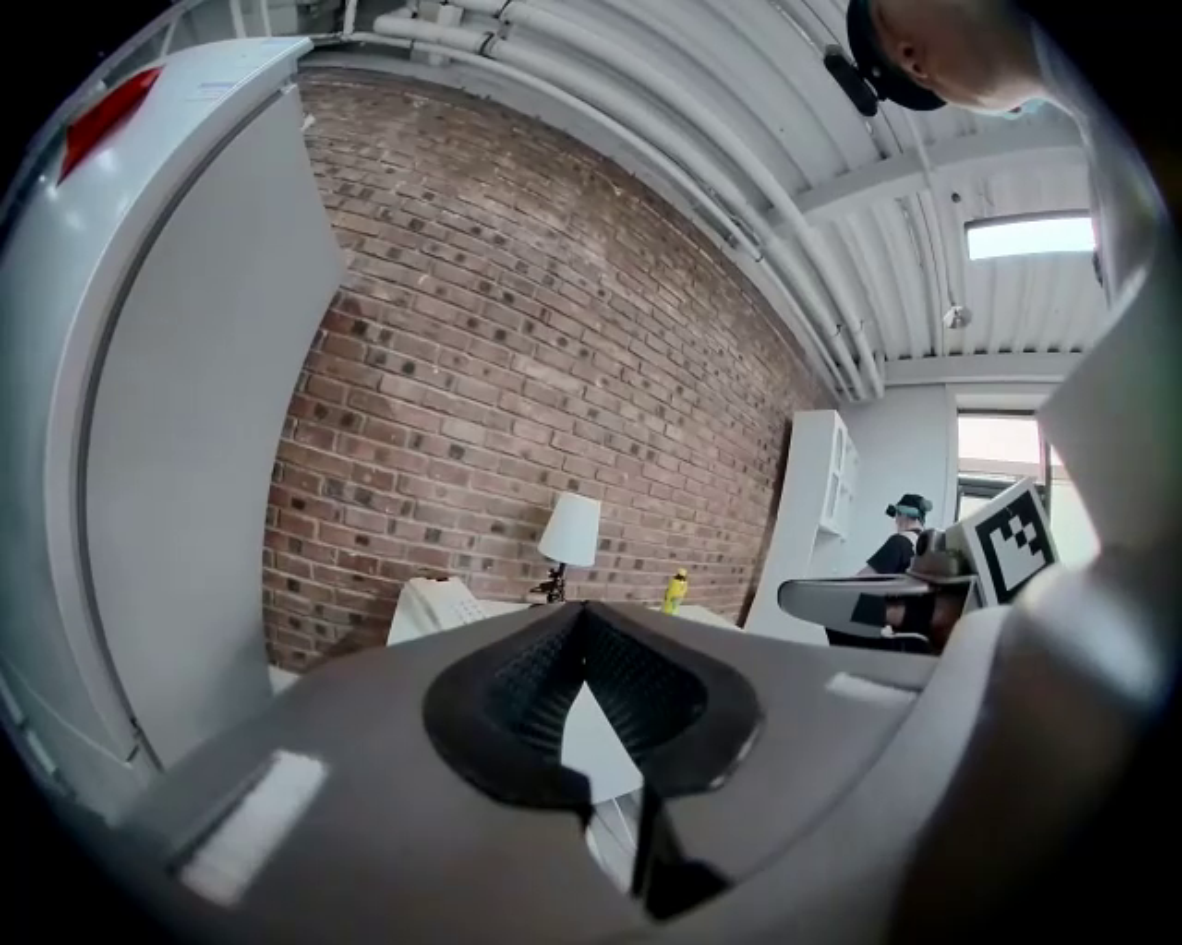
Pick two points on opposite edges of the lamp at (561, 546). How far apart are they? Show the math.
Physical size ≈ 14.4 cm
Opposite edges: (539, 545), (595, 549)
Size in the image = √((595 - 539)² + (549 - 545)²) = 56 px
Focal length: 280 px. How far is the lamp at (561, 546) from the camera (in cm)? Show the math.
Distance from the camera = focal length · physical size / size in the image = 280 · 14.4 / 56 = 72.0 cm
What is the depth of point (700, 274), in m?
1.127
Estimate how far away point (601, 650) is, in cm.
8.9
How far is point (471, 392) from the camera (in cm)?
71.0
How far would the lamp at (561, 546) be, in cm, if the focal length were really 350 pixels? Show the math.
Distance from the camera = focal length · physical size / size in the image = 350 · 14.4 / 56 = 90.0 cm
